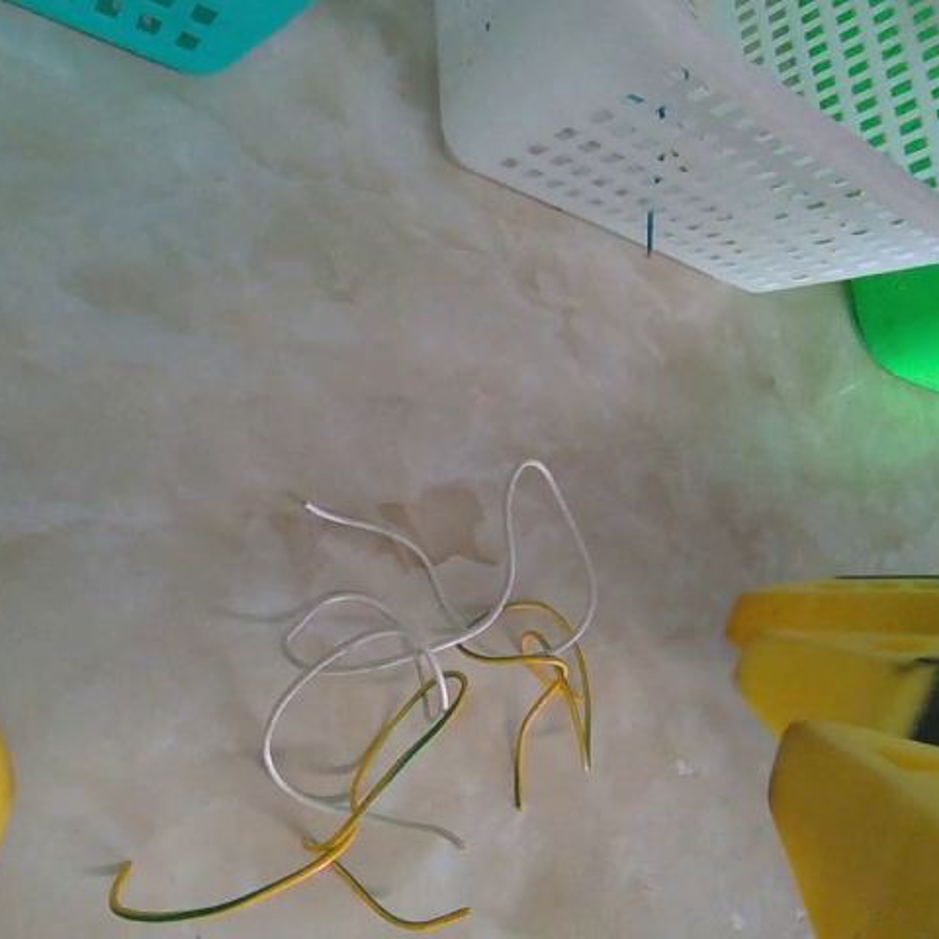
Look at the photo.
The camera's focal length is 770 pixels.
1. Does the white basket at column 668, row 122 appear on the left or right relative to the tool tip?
right
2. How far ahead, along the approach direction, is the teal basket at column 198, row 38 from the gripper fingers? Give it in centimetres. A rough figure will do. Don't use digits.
seventeen centimetres
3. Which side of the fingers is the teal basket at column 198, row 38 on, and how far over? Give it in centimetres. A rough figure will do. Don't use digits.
left: five centimetres
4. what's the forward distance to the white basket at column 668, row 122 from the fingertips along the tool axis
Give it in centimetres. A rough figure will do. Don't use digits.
eighteen centimetres
